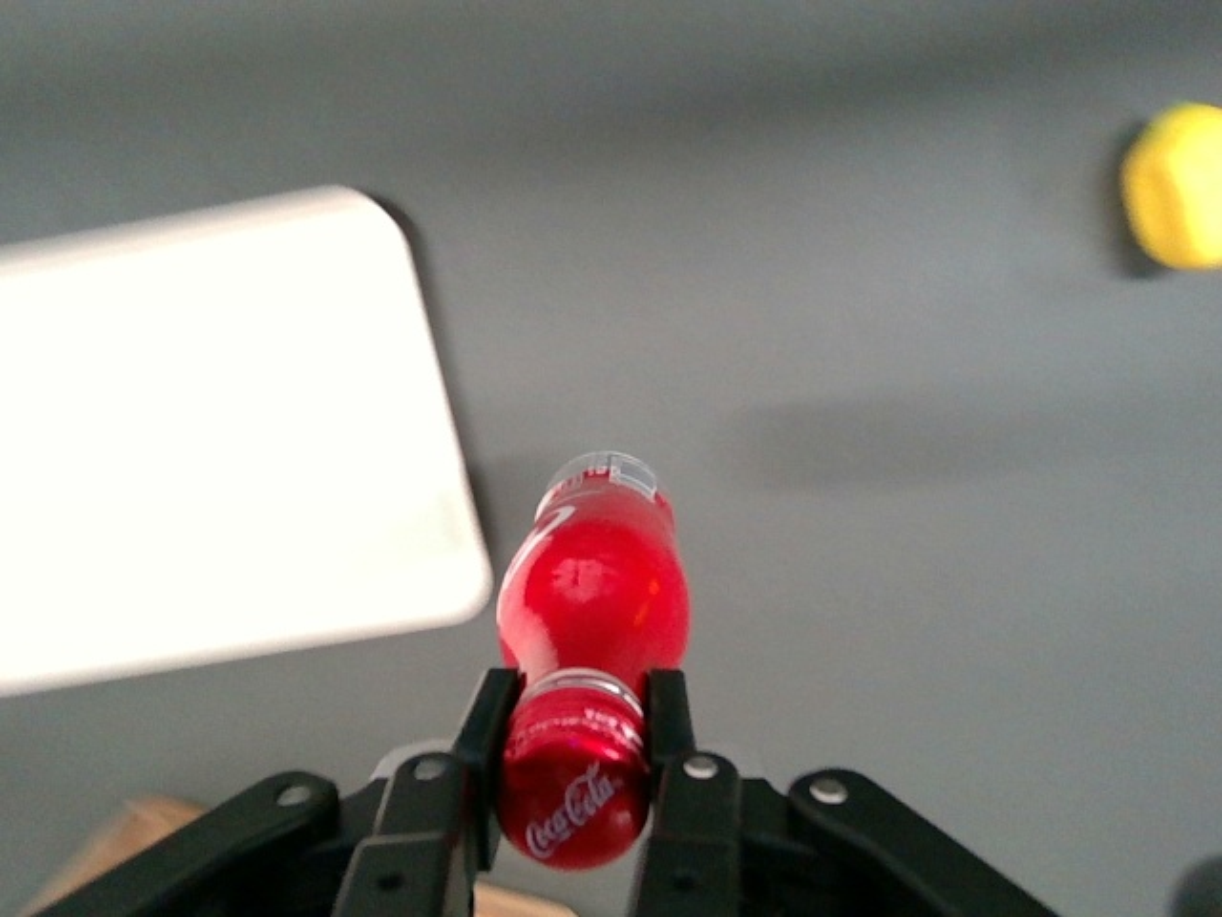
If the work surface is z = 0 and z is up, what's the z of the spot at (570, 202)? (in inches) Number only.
0.0
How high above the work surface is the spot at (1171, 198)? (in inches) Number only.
1.2
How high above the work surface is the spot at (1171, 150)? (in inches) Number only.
1.1
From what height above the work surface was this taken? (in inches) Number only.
17.2
